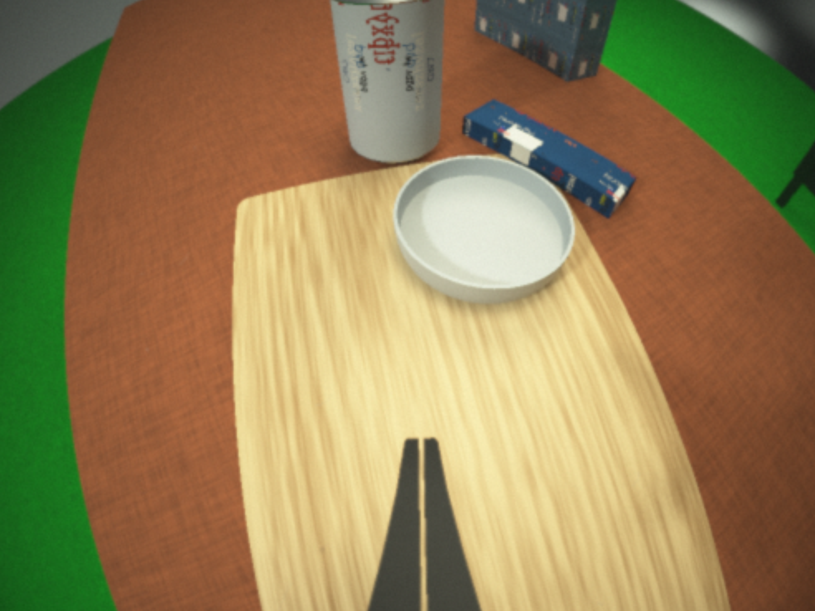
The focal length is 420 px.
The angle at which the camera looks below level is 59°.
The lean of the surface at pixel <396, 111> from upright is 0°.
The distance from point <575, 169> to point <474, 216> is 7.9 cm.
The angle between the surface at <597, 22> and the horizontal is 90°.
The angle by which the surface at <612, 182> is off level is 0°.
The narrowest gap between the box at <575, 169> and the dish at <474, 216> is 2.1 cm.
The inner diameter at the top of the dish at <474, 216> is 9.9 cm.
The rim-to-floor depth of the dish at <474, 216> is 1.4 cm.
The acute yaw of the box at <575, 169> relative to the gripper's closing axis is 43°.
